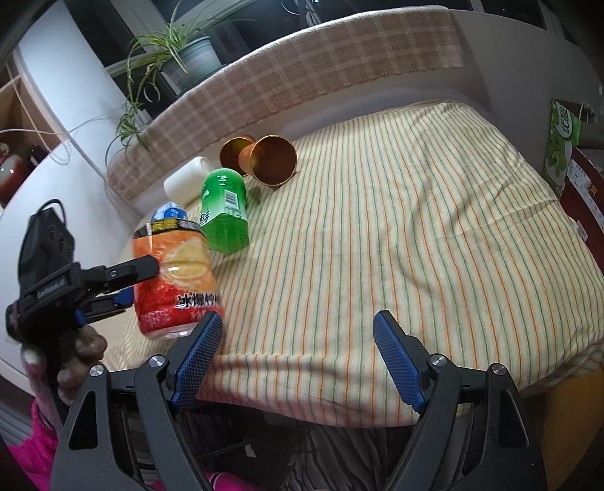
Judging by eye, the spot at (340, 146) is 321 millimetres from the camera.
The real-world distance between the spot at (345, 94) and the spot at (201, 347) is approximately 426 millimetres.
The spot at (302, 97) and the spot at (183, 250) differ in depth, and the closer of them is the spot at (183, 250).
In the real scene, the spot at (133, 108) and the spot at (302, 97) are separated by 378 millimetres, point to point.
The spot at (345, 94) lies at roughly 339 millimetres from the camera.
